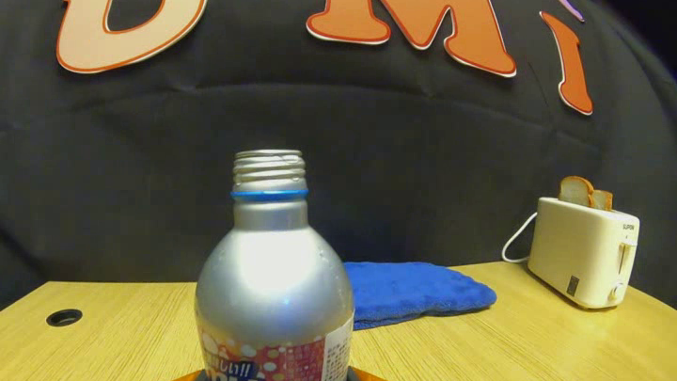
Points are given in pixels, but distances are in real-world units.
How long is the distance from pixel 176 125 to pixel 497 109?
0.511 metres

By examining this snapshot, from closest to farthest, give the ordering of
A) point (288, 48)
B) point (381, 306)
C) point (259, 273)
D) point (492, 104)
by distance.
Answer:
1. point (259, 273)
2. point (381, 306)
3. point (288, 48)
4. point (492, 104)

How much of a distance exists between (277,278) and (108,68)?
431 millimetres

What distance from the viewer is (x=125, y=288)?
330 millimetres

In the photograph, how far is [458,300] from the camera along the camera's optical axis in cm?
30.7

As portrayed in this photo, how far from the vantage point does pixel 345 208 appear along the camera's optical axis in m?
0.419

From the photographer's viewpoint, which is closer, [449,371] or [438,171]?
[449,371]

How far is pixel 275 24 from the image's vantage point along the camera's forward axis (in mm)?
353

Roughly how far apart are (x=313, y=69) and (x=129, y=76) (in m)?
0.247

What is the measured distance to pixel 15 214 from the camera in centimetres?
27.4

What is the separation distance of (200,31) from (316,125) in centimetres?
22.1

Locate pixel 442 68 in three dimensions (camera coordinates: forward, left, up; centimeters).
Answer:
(42.5, -17.2, 22.5)

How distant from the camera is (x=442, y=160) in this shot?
44.8 centimetres

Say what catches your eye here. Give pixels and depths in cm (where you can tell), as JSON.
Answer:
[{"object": "blue cloth", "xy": [417, 293], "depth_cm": 31.2}, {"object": "water bottle", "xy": [274, 328]}, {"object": "toaster", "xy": [584, 250]}, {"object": "wooden table", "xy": [63, 364], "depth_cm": 13.3}]

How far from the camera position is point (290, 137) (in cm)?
38.4

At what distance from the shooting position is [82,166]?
30.9 centimetres

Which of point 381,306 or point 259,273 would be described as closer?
point 259,273

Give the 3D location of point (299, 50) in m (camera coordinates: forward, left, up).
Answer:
(0.368, 0.040, 0.218)
